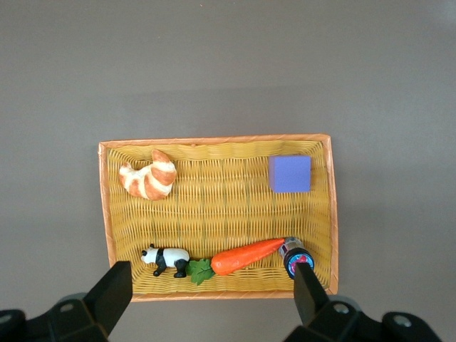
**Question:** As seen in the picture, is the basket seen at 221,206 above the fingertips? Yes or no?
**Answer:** Yes.

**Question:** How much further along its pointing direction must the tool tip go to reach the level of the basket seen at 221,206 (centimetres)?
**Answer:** 36.4

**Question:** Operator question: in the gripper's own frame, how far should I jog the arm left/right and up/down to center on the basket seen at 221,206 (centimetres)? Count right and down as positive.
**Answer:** -0.8, 3.3

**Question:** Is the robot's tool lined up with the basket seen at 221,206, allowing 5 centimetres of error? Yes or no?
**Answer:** Yes.

